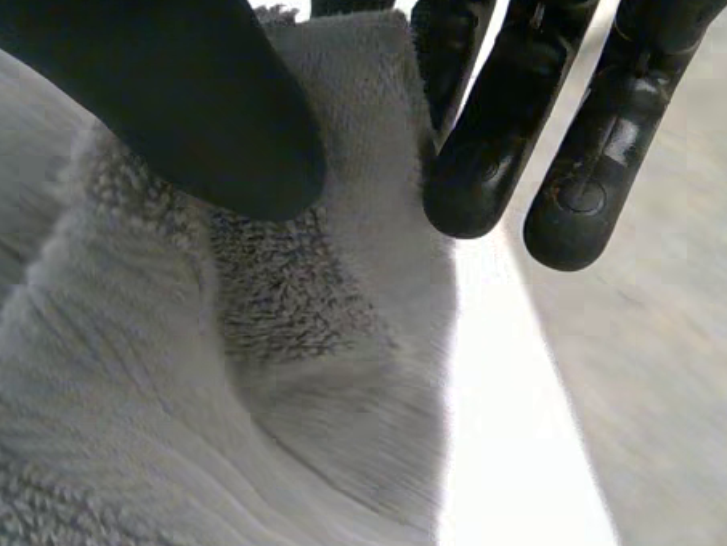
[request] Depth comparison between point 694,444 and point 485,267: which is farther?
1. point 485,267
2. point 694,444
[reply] 1. point 485,267
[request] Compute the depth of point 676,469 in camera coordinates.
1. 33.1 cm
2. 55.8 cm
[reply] 2. 55.8 cm
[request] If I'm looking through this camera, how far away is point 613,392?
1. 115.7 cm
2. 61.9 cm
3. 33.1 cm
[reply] 2. 61.9 cm
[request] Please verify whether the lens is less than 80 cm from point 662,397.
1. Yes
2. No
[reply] 1. Yes
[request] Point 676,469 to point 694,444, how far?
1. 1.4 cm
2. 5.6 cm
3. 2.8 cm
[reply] 3. 2.8 cm
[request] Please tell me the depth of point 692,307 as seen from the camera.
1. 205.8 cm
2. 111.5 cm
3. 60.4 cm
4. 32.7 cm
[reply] 3. 60.4 cm
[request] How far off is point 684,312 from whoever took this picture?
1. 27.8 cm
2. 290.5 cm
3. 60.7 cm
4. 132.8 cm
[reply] 3. 60.7 cm
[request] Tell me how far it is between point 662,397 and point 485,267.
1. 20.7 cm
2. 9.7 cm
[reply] 1. 20.7 cm
